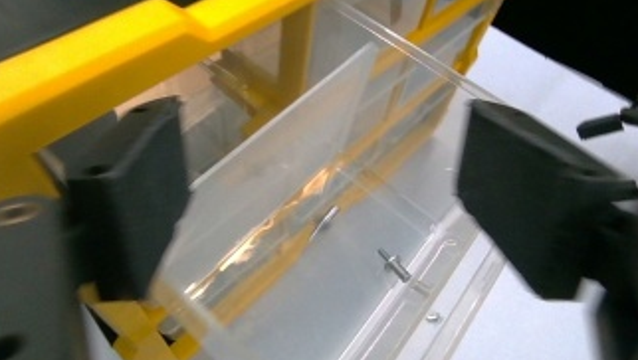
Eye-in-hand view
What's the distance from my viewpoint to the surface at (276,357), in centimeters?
Roughly 37.0 cm.

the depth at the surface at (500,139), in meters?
0.101 m, roughly.

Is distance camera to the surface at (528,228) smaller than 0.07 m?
Nope.

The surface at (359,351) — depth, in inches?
Around 15.1 in.

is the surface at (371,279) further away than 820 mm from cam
Nope.

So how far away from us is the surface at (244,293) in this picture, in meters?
Depth: 0.391 m.

